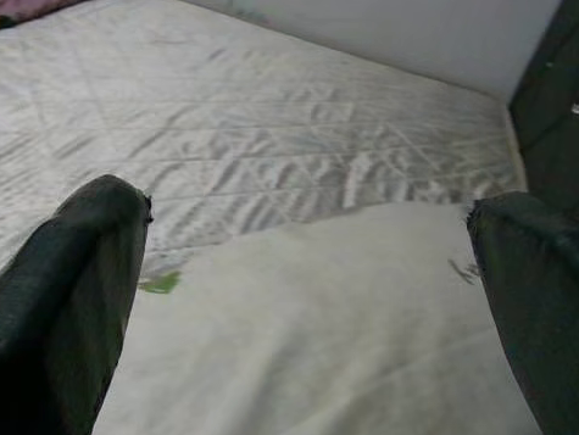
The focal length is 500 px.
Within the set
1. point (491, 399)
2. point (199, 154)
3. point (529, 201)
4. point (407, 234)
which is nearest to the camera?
point (529, 201)

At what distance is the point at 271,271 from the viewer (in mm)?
398

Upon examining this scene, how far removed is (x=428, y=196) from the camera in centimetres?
83.1

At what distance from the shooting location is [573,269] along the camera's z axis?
0.234 ft

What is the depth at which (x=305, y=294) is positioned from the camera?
37.5 cm

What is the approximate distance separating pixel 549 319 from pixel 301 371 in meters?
0.258

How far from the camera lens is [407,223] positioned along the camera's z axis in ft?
1.681

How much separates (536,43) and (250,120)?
2.413 ft

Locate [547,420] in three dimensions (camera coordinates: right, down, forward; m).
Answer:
(0.040, 0.031, 0.081)

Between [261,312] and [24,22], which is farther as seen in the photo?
[24,22]

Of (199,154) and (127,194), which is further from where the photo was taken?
(199,154)

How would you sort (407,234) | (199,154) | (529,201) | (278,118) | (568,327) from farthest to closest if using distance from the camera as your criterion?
1. (278,118)
2. (199,154)
3. (407,234)
4. (529,201)
5. (568,327)

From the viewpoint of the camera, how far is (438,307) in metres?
0.390

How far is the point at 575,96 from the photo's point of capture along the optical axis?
0.840 m

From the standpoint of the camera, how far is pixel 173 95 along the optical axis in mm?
907

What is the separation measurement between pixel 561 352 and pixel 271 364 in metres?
0.260

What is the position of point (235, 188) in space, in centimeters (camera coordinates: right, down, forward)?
(-8.0, -4.4, 73.4)

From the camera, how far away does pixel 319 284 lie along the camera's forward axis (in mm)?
387

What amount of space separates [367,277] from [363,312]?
0.042m

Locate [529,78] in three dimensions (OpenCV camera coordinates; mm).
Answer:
(539, -313, 1114)

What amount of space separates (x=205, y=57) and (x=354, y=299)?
33.11 inches

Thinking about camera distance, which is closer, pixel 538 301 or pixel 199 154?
pixel 538 301
